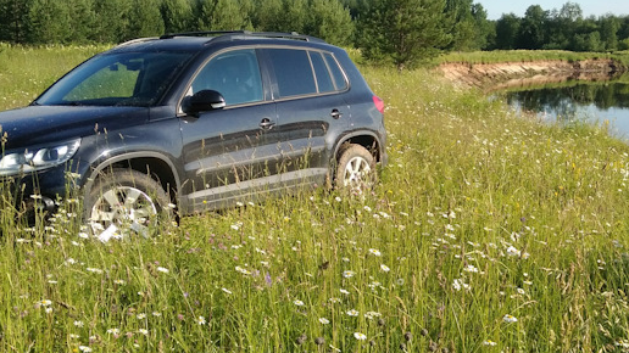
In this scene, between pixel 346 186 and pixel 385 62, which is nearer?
pixel 346 186

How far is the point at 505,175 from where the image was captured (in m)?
8.24

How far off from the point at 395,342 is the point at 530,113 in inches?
695

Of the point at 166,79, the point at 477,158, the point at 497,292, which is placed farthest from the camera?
the point at 477,158

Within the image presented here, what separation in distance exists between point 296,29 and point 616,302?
5338 centimetres

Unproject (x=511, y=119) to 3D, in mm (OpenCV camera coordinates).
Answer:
(5178, -1504, 16837)

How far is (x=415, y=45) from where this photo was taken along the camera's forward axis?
4153cm

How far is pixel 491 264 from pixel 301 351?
1.62m

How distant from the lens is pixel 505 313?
11.2 ft

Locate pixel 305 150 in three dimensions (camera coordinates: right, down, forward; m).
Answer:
(-0.08, -0.27, 6.94)

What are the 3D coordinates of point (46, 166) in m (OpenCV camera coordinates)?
(-2.04, -0.07, 5.41)

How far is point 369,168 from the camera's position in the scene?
7573 mm

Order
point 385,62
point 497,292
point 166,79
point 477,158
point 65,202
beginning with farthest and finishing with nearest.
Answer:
point 385,62 > point 477,158 > point 166,79 > point 65,202 > point 497,292

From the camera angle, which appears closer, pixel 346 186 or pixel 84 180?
pixel 84 180

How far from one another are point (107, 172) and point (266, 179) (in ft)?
4.84

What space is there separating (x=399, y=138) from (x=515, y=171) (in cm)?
332

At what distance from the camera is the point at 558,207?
643 cm

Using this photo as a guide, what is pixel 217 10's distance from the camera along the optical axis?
5205 cm

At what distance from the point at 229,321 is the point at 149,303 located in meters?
0.48

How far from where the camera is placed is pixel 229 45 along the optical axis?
670cm

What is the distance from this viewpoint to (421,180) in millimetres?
7976

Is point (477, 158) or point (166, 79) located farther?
point (477, 158)

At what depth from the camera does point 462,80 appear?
54434mm
